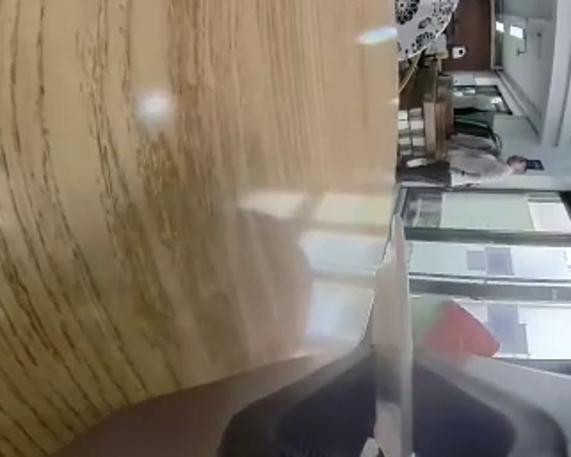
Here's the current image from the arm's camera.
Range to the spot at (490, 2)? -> 3.17 metres
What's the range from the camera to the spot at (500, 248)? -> 2.27 metres
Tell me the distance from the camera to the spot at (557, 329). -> 1.49 metres
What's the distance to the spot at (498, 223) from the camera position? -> 2.45 metres
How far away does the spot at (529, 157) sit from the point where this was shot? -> 2.50 metres
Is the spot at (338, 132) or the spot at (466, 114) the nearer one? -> the spot at (338, 132)
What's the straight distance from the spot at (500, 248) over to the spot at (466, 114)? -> 2.03 metres
